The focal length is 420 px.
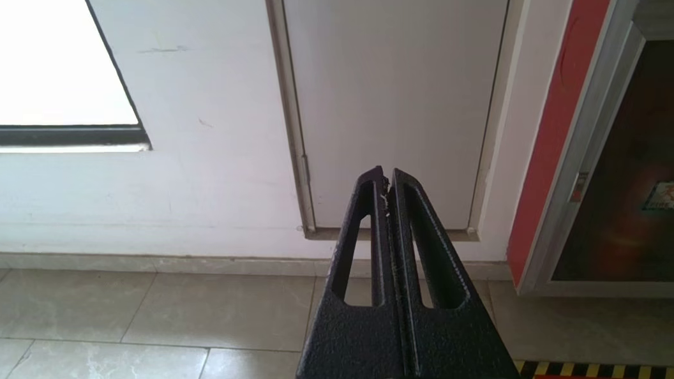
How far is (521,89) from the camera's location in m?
0.99

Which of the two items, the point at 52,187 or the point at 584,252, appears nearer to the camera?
the point at 584,252

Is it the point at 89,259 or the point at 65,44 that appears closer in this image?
the point at 65,44

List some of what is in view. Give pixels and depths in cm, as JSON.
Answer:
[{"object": "tiled floor", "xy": [101, 323], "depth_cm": 140.9}]

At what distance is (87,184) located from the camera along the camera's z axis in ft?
4.33

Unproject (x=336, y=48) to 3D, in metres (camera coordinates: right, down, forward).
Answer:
(-0.001, -0.336, 1.010)

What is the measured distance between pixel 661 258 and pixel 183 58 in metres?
1.30

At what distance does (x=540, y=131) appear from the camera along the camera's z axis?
3.366ft

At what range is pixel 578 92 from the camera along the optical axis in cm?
82.7

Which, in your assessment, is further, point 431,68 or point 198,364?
point 198,364

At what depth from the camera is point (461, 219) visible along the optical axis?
4.276 feet

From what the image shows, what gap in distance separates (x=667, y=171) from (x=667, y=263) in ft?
1.04

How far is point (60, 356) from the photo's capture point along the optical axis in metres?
1.33

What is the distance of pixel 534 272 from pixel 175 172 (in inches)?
41.67

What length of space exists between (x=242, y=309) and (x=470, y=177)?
2.769 ft

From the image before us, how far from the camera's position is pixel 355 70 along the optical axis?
1040 millimetres

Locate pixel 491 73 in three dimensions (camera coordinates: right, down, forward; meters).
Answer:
(0.375, -0.282, 1.006)

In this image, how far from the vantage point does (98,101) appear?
3.994 feet
